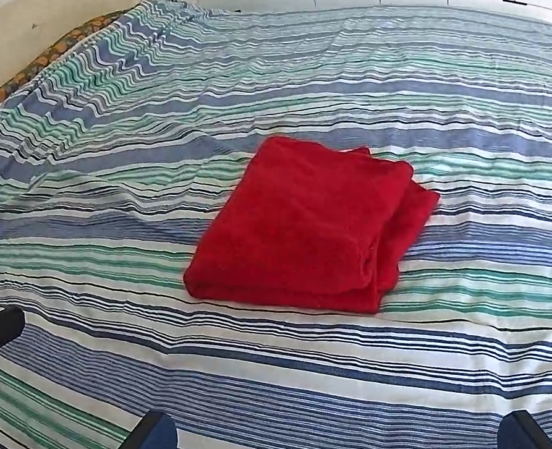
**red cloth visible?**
Yes.

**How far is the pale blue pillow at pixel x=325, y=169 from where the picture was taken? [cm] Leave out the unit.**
Can't see any pale blue pillow.

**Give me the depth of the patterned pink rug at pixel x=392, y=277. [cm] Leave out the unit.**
Not in this picture.

